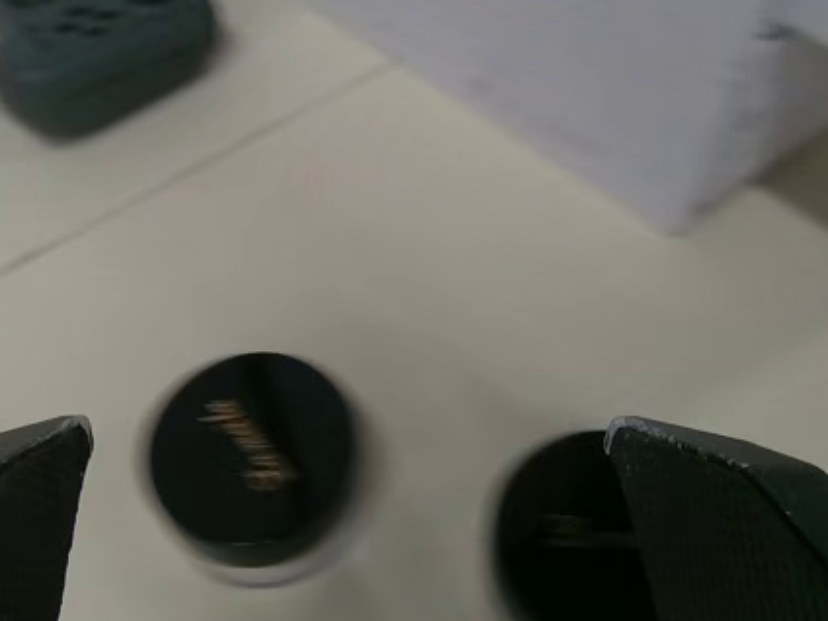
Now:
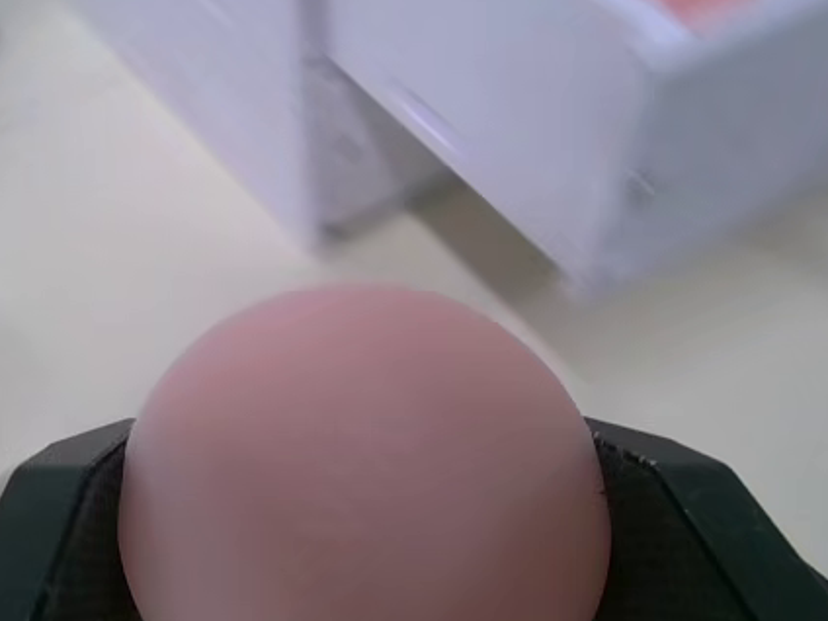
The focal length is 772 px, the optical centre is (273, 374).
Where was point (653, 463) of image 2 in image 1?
on the gripper
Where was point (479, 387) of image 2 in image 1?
out of view
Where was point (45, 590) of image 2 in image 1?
on the gripper
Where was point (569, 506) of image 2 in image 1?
out of view
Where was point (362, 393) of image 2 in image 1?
out of view
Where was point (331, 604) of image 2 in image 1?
out of view
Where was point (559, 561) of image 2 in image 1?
out of view
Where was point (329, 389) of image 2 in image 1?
out of view
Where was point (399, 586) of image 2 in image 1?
out of view
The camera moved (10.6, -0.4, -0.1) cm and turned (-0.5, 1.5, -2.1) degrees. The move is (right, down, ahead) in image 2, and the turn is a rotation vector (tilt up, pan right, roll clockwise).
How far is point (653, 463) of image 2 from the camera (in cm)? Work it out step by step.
In image 1: it moves with the camera, so can't triangulate
Depth by eye: about 7.6 cm
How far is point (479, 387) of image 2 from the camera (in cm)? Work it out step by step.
In image 1: out of view, so can't triangulate
Depth by eye: about 8.9 cm
